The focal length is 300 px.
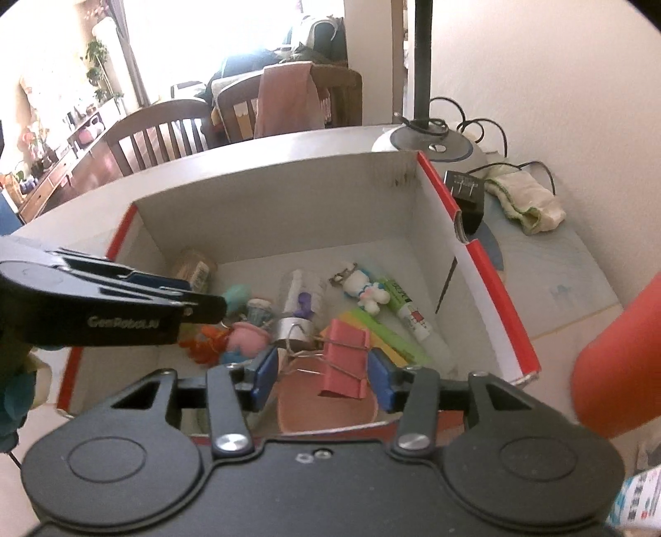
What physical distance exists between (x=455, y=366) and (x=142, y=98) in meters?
5.151

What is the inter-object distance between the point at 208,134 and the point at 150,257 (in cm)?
69.8

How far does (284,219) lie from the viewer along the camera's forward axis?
0.948ft

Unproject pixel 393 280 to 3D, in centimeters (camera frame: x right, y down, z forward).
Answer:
(6.1, -0.1, 26.8)

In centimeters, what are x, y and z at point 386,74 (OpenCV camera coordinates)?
(40.5, -133.8, 163.7)

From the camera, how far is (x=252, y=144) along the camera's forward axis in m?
0.504

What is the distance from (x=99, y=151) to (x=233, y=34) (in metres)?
2.416

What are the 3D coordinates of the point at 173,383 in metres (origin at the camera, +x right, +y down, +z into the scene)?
(-0.043, 0.029, 0.078)

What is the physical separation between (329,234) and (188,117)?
774 mm

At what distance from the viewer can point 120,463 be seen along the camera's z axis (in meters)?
0.042

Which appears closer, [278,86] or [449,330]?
[449,330]

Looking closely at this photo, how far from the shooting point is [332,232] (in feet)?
1.008

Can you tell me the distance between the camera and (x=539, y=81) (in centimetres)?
32.7

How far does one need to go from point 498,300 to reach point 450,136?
361 millimetres

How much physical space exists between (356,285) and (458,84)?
634mm

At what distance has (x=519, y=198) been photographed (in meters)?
0.332

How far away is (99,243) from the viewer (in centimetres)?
38.9

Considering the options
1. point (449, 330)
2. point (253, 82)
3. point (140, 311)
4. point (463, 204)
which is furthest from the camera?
point (253, 82)

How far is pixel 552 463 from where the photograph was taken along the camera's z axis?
40 mm

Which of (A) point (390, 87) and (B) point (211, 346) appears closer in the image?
(B) point (211, 346)

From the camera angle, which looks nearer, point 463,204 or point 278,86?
point 463,204

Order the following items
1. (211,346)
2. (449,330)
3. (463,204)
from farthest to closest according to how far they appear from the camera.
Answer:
(463,204)
(211,346)
(449,330)

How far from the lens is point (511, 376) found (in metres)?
0.132
